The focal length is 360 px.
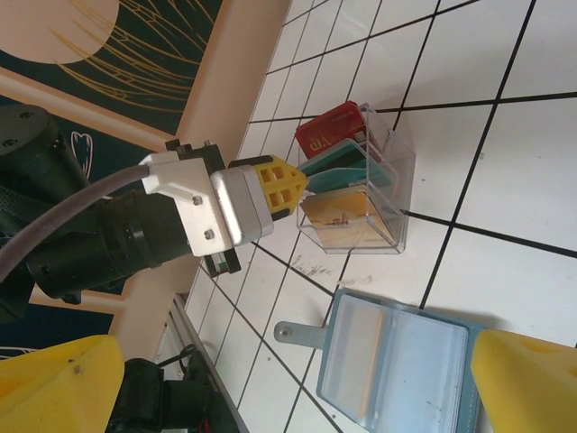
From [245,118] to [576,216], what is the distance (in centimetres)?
61.4

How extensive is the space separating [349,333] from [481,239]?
0.137m

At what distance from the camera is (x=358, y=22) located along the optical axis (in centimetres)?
46.6

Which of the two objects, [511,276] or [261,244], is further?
[261,244]

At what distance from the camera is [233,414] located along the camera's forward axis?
454 millimetres

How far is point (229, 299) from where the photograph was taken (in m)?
0.561

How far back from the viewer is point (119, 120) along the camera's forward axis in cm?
66.6

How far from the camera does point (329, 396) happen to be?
31.8cm

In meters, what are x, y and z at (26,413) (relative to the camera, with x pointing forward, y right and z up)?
(0.061, -0.045, -0.033)

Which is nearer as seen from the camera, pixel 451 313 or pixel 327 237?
pixel 451 313

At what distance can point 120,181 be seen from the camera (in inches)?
6.64

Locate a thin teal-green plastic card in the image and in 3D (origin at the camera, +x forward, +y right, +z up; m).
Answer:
(334, 164), at (0.324, 0.042, 0.050)

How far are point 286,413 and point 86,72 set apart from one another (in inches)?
25.24

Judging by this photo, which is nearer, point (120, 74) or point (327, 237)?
point (327, 237)

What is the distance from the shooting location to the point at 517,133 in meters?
0.250

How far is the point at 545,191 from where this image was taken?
0.224 meters

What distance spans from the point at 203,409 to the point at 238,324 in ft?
0.408

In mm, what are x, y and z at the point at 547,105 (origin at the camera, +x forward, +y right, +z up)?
(238, 175, 78)
